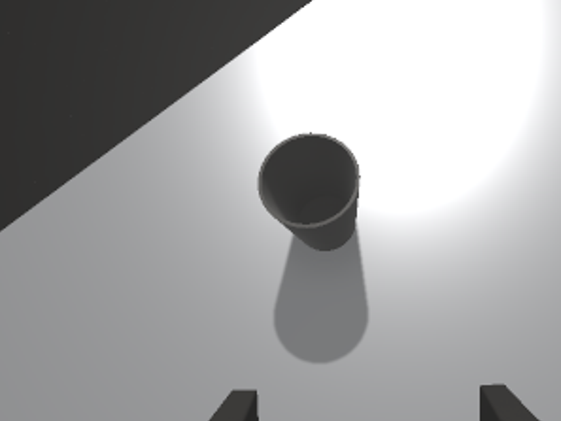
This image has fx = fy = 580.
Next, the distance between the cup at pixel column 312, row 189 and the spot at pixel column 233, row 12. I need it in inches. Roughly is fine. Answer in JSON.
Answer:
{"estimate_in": 47}
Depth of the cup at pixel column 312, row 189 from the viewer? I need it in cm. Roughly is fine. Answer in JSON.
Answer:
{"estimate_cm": 57}
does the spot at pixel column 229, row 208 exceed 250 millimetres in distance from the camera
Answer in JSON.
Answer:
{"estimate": true}
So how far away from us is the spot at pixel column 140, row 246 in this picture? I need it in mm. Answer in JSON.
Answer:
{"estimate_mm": 606}
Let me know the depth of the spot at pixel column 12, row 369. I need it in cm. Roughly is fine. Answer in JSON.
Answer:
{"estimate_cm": 59}
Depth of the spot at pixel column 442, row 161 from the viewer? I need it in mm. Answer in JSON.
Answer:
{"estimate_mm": 569}
